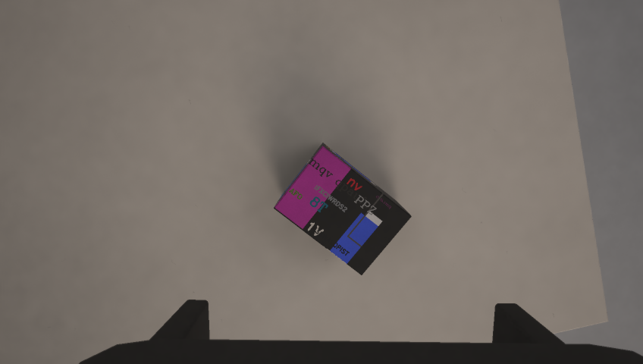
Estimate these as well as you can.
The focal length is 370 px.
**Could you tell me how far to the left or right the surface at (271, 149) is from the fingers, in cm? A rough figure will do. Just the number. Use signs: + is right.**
-5

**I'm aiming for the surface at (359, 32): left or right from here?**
right

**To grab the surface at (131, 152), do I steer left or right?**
left

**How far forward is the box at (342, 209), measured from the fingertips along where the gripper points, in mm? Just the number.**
101

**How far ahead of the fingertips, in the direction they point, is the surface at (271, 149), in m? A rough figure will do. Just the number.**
0.15

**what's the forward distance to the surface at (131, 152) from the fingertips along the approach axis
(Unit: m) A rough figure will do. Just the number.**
0.15

